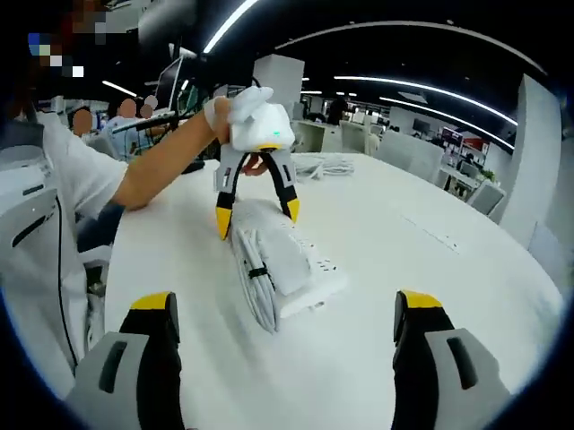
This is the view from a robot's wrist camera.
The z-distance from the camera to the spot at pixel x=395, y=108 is 403 cm.
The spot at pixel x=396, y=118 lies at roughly 410 cm from the camera.
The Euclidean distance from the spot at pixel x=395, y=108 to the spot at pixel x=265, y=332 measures 582 cm.
